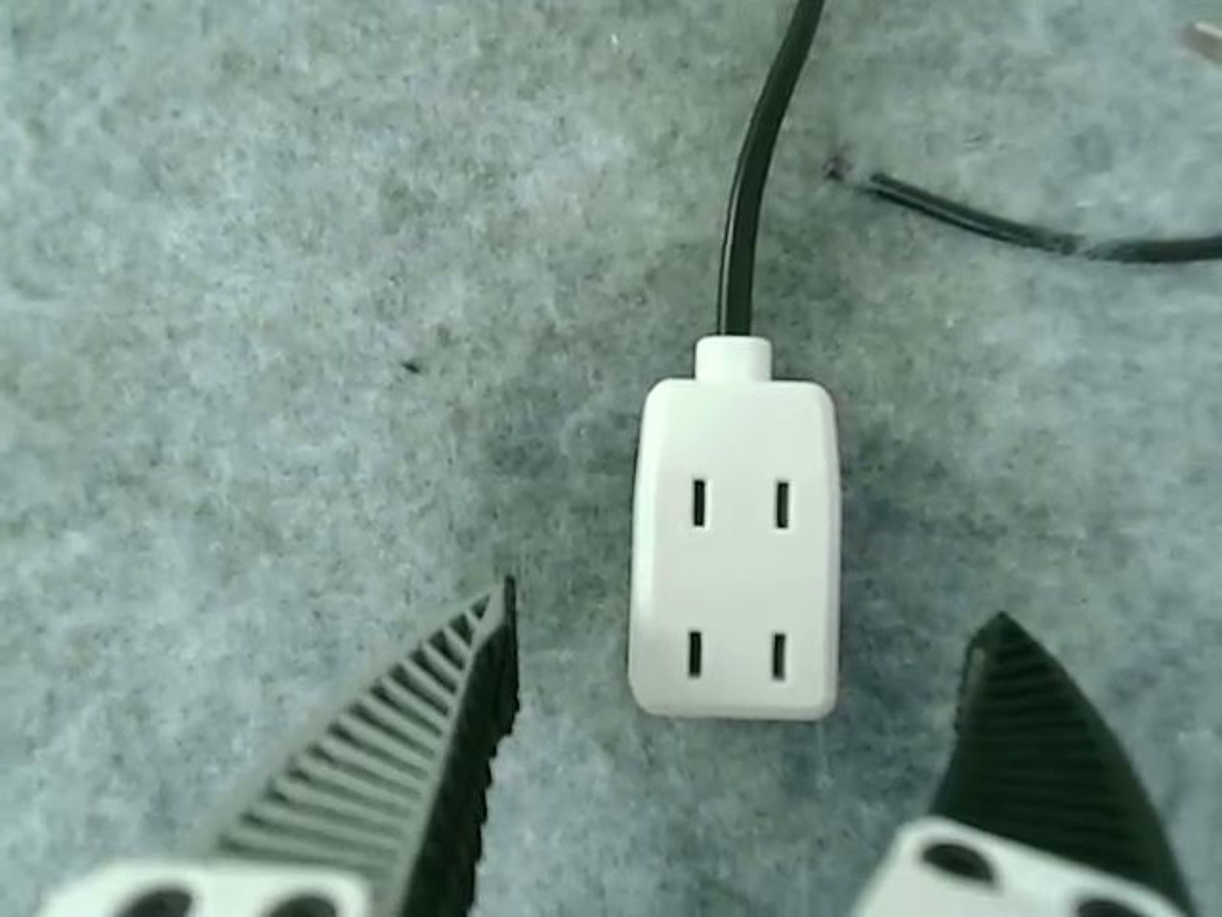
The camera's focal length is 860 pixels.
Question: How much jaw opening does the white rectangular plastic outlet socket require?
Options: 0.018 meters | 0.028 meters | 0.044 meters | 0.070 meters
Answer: 0.028 meters

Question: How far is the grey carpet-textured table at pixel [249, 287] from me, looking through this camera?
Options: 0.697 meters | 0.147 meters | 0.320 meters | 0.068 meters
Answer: 0.147 meters

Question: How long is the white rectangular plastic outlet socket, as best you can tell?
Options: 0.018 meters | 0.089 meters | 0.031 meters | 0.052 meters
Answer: 0.052 meters

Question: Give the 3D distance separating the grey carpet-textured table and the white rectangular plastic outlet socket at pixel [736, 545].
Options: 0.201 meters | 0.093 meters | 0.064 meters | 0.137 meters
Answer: 0.093 meters

